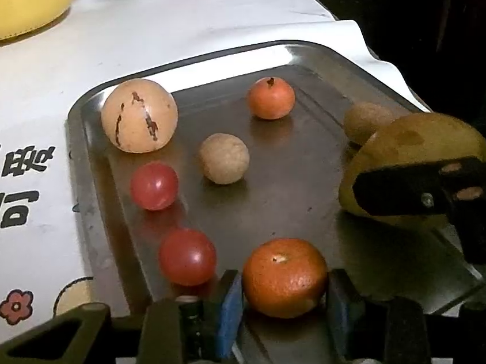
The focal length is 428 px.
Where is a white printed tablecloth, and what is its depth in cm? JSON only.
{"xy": [164, 31], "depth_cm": 41.4}
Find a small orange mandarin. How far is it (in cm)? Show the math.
Location: (283, 277)
Edge pixels: (283, 319), (287, 239)
Apparent size = sqrt((287 - 283)^2 + (319 - 239)^2) = 80 px
Actual size: about 3.1 cm
Depth = focal length * actual size / apparent size = 428 * 3.1 / 80 = 16.6 cm
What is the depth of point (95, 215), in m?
0.187
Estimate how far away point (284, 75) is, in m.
0.320
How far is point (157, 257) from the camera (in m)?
0.186
